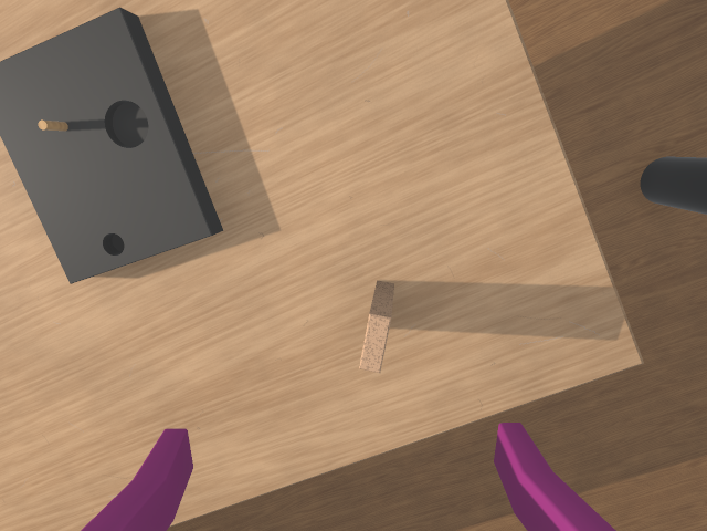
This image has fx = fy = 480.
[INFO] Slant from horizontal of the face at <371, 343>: 1 deg
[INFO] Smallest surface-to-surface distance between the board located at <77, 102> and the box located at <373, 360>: 10.4 cm
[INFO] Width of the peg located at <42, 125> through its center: 0.5 cm
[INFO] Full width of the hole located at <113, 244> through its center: 1.4 cm
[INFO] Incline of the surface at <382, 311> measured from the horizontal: 89 deg
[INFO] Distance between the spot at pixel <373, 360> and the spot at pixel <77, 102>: 22.8 cm
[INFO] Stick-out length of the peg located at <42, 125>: 1.7 cm
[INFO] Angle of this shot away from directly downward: 15 deg
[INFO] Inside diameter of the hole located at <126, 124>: 2.7 cm
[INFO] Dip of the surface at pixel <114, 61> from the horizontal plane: 0 deg
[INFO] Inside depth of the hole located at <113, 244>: 1.0 cm
